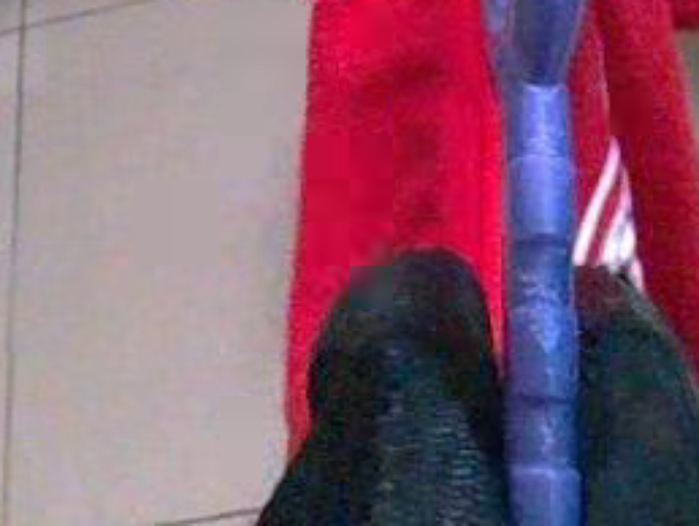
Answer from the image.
Q: Is the surface at [556, 494] less than 0.2 m away from where the picture was taken?
A. No
B. Yes
A: B. Yes
Q: With the surface at [104, 399] as zero, what's the depth of the surface at [69, 1]?
A. 0.328 m
B. 0.173 m
A: B. 0.173 m
Q: Can you tell if the surface at [66, 98] is more than 2 m away from the camera?
A. No
B. Yes
A: A. No
Q: Estimate the camera's range to the surface at [394, 440].
A. 0.067 m
B. 0.232 m
C. 0.125 m
D. 0.036 m
A: A. 0.067 m
